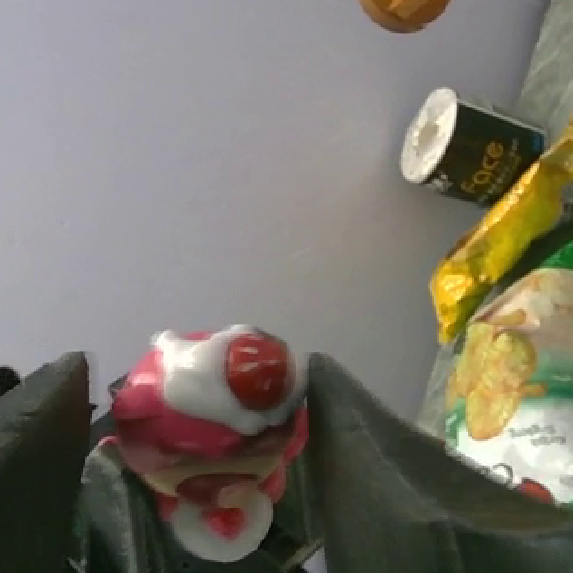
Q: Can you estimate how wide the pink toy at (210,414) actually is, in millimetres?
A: 36 millimetres
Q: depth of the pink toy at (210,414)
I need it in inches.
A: 5.0 inches
